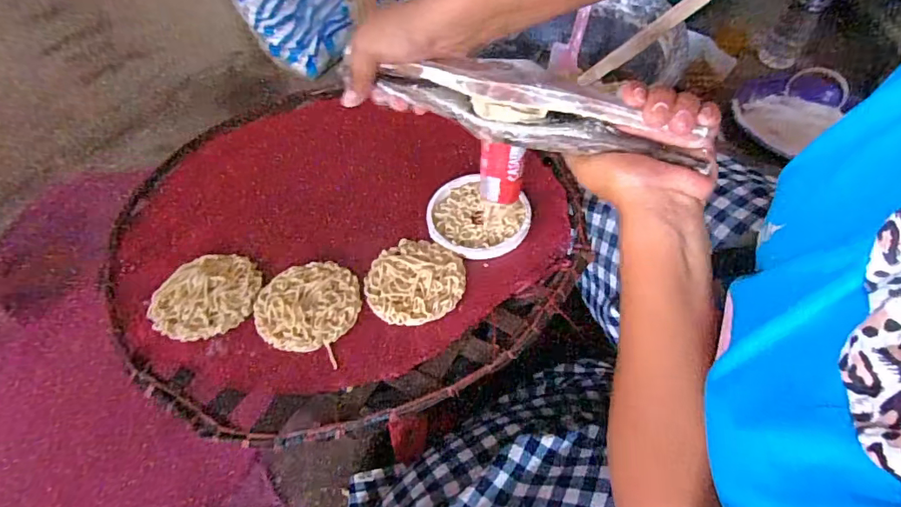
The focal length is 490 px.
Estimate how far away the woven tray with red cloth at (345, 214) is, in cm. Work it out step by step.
Endpoints: (105, 266), (586, 266)
Physical span ≈ 41.0 cm
Span in the image = 586 − 105 = 481 px
Distance from the camera = focal length × physical span / span in the image = 490 × 41.0 / 481 = 41.8 cm
